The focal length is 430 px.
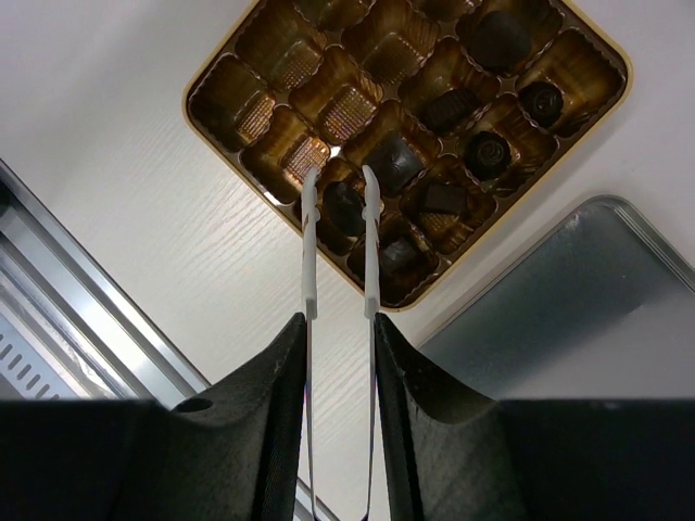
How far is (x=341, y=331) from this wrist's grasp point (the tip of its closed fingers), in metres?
0.154

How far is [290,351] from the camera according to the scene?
106mm

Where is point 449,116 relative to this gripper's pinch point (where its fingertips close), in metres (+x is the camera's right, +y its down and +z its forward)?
(0.060, -0.102, 0.088)

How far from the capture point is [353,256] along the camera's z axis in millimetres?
244

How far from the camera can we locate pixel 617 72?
8.20 inches

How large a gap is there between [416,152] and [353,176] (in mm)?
39

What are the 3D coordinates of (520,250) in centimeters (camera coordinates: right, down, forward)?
(11.4, -0.7, 27.7)

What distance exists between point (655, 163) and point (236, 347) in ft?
1.000

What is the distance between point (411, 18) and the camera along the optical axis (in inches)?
9.36

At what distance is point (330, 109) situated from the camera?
0.259 m

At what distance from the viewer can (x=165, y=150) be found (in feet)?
0.997

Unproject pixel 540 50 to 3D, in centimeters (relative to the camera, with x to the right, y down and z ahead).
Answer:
(10.4, -11.3, 22.6)

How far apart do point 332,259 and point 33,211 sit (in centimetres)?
25.3

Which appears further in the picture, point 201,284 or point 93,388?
point 93,388

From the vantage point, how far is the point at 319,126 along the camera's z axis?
256 millimetres

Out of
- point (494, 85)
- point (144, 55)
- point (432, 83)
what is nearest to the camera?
point (494, 85)

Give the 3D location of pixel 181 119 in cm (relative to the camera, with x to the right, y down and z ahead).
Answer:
(-11.6, -10.1, 29.9)

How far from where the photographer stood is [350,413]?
12.08 inches

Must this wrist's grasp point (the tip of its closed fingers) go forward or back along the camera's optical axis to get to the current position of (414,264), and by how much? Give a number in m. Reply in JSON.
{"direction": "forward", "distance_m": 0.102}

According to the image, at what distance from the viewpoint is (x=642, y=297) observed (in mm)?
270

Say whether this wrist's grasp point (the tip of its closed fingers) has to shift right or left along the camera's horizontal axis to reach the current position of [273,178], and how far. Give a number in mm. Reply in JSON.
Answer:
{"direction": "left", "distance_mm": 40}

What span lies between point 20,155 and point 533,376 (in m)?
0.410

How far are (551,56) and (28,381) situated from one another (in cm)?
43.8

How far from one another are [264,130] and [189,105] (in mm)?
45

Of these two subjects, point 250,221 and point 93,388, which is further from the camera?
point 93,388

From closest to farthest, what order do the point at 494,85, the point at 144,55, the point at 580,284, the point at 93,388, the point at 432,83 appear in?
the point at 494,85
the point at 432,83
the point at 580,284
the point at 144,55
the point at 93,388

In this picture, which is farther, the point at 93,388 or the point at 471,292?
the point at 93,388
